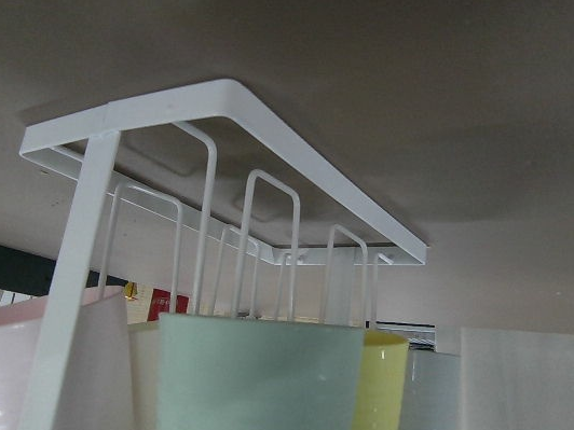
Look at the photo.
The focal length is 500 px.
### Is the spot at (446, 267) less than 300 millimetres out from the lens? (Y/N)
N.

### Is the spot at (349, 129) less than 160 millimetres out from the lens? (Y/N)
N.

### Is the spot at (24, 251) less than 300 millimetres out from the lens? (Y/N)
N.

